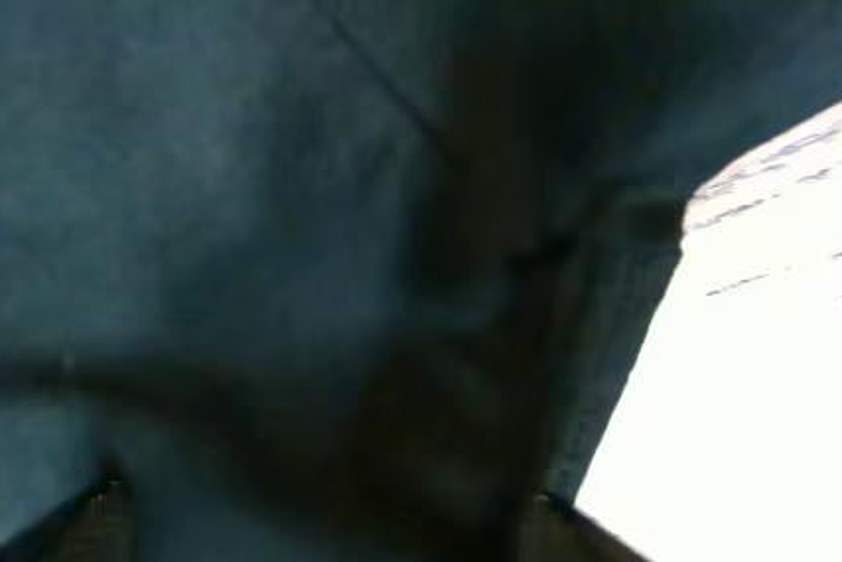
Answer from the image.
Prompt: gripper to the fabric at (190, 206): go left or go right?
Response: left

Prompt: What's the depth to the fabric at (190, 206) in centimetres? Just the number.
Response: 12.1

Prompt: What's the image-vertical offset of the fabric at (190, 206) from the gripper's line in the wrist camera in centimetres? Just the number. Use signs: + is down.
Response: -3.3

